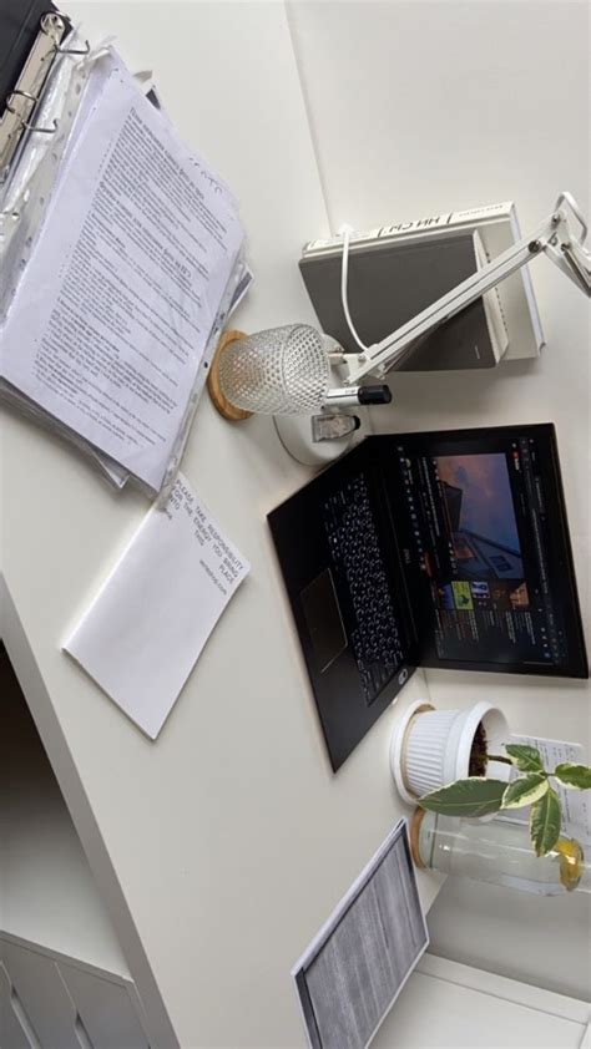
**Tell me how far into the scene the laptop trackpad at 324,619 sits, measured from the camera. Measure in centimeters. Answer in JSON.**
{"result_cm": 162.2}

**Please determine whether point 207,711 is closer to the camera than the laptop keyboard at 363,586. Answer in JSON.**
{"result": true}

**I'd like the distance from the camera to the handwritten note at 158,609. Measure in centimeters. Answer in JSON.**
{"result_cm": 137.9}

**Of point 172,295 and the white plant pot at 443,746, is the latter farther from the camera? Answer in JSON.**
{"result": true}

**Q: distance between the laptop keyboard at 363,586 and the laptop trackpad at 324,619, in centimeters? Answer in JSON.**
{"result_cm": 10.2}

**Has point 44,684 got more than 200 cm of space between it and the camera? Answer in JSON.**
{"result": false}

